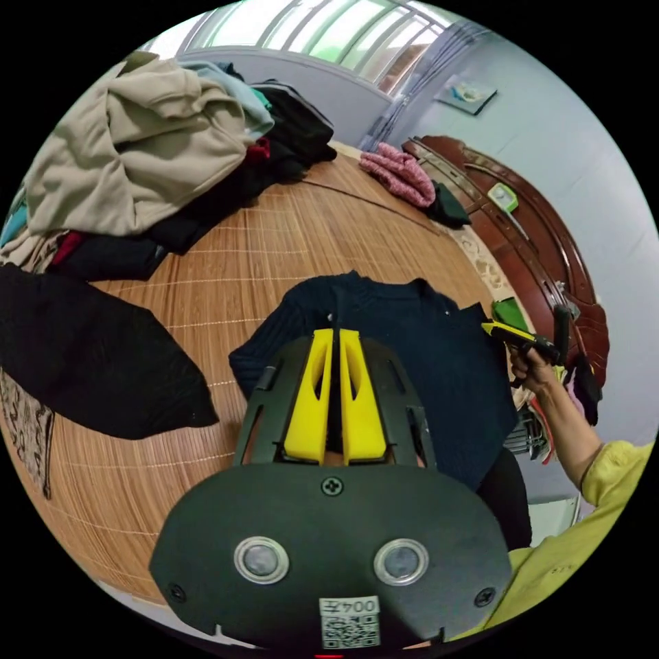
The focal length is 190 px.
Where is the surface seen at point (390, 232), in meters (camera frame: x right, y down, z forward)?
(0.153, -0.267, 0.443)

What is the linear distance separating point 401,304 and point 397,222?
349 millimetres

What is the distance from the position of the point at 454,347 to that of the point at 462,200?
1.138 m

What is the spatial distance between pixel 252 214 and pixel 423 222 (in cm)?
67.5

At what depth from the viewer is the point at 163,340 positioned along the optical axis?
0.126 meters

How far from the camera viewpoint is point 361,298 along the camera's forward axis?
27.0cm

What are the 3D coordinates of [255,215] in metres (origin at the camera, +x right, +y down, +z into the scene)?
(-0.126, -0.199, 0.270)

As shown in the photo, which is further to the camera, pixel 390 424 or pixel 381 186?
pixel 381 186

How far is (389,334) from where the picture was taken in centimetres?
25.7

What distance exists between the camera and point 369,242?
14.57 inches

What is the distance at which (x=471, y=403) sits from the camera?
0.885ft

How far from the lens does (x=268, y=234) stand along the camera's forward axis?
0.861 feet

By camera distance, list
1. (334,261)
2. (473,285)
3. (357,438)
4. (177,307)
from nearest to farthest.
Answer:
(357,438) → (177,307) → (334,261) → (473,285)

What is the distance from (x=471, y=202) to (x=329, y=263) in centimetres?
118.5

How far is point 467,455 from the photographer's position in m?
0.220

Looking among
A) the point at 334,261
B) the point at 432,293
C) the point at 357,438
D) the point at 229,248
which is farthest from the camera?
the point at 432,293

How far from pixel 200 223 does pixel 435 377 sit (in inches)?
15.57

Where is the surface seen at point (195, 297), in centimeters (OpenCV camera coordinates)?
(-14.7, -4.2, 17.7)

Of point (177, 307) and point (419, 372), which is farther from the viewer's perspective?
point (419, 372)

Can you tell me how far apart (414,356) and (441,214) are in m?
0.844

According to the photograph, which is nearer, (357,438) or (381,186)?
(357,438)

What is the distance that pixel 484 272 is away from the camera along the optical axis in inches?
28.36

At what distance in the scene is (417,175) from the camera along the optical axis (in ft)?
1.840
